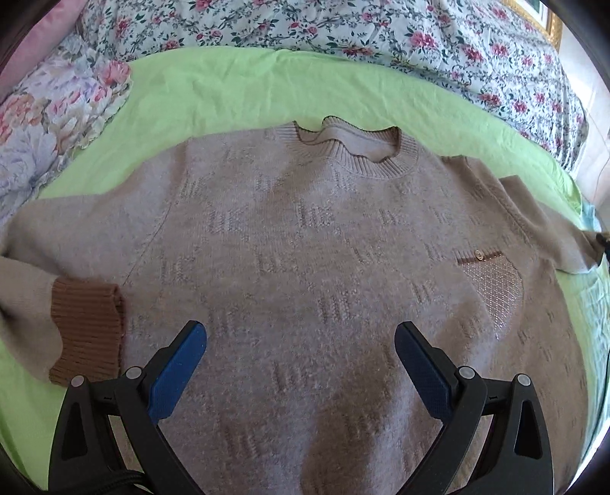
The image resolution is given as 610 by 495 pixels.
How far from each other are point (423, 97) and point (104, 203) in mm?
452

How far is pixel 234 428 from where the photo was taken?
3.76 inches

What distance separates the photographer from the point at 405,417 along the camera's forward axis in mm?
102

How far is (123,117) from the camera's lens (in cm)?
23.9

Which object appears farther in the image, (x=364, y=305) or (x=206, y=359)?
(x=364, y=305)

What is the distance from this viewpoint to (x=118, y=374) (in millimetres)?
94

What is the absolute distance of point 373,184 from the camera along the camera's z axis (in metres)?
0.199

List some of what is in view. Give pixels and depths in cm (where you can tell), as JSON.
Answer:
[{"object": "floral quilt", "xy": [419, 34]}, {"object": "brown ribbed cuff", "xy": [88, 327]}, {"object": "beige knit sweater", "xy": [305, 248], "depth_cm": 15.5}, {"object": "green sheet", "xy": [228, 91], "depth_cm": 26.2}, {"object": "glittery chest pocket", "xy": [492, 281], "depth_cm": 15.9}, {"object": "pastel floral pillow", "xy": [57, 126]}]

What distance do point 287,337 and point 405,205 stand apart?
0.501 feet

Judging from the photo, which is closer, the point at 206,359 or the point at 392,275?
the point at 206,359

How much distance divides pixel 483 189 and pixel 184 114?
40.3 centimetres

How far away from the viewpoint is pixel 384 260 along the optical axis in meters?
0.159

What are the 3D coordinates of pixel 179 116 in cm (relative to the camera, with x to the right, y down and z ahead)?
(-16.2, -18.6, 24.4)

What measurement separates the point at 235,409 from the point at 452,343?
0.465ft

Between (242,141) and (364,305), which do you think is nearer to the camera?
(364,305)

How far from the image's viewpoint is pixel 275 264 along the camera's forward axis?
0.485 feet

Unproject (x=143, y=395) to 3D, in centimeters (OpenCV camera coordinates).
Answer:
(-5.1, 4.6, 5.4)

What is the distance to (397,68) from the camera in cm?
27.6
